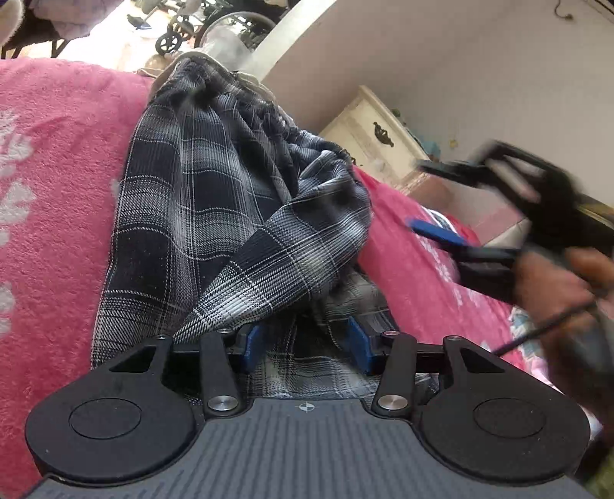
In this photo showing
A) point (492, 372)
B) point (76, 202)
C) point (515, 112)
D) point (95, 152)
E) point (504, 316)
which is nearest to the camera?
point (492, 372)

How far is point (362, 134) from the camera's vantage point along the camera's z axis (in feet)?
3.73

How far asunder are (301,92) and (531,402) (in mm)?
1365

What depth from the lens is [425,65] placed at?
1.21 metres

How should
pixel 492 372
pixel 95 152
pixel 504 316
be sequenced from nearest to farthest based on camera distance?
pixel 492 372
pixel 95 152
pixel 504 316

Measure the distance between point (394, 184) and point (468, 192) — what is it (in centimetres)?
44.8

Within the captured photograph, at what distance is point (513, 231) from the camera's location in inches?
38.54

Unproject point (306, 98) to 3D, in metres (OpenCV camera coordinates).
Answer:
(-0.014, -0.717, 1.208)

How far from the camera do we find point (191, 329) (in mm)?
111

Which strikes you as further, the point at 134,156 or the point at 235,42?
the point at 235,42

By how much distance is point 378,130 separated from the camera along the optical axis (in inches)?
42.72

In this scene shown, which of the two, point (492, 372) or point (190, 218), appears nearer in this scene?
point (492, 372)

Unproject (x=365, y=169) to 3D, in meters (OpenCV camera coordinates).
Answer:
(0.232, -0.336, 1.127)

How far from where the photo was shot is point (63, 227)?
9.6 cm

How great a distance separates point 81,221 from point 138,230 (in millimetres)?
31

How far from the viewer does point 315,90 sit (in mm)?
1184

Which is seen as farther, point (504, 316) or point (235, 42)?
point (235, 42)

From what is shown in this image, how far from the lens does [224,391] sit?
0.213ft

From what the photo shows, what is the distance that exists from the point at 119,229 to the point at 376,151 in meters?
1.11

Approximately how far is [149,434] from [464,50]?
1835mm

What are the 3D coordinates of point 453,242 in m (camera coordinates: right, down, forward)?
(0.136, -0.009, 0.248)

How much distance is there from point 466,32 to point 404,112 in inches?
25.12

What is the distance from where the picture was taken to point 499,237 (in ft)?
3.33
